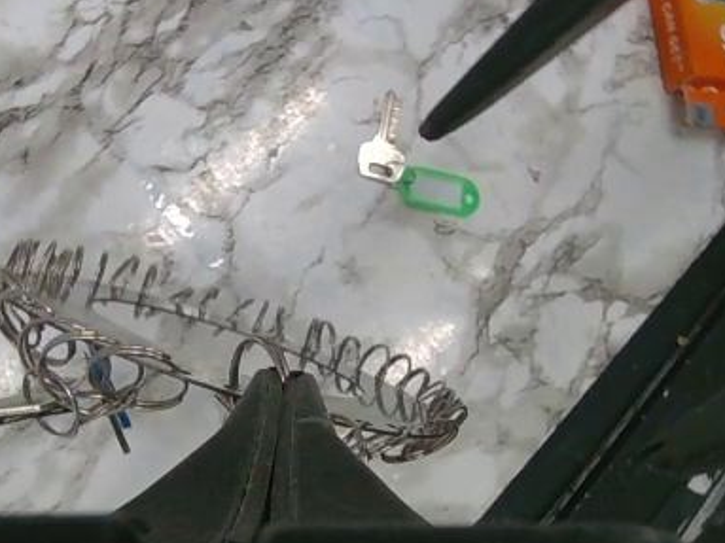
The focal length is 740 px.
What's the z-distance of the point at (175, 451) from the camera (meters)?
I'd estimate 0.340 meters.
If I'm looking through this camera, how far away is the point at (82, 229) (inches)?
That's 13.5 inches.
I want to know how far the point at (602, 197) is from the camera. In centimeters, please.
About 45.1 centimeters.
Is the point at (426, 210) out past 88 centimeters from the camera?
no
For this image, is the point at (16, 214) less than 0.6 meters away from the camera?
yes
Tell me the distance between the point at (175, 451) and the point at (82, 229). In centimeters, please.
About 11.3 centimeters apart.
